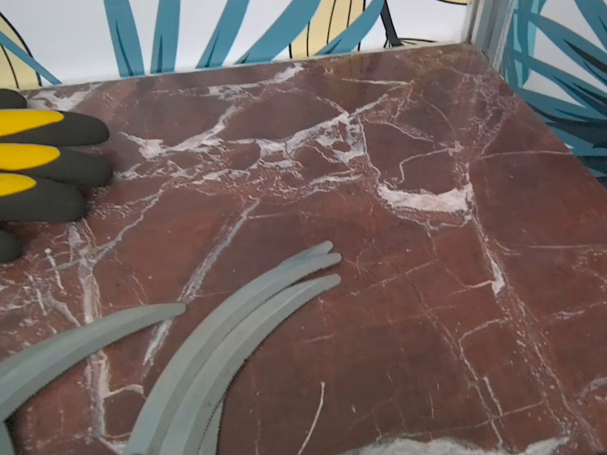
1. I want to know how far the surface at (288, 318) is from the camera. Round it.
0.23 meters
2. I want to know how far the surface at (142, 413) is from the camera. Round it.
0.20 meters
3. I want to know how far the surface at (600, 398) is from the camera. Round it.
0.19 meters
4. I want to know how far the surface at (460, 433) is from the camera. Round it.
0.19 meters
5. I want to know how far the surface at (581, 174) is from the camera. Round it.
0.29 meters
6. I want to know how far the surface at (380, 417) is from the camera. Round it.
0.20 meters
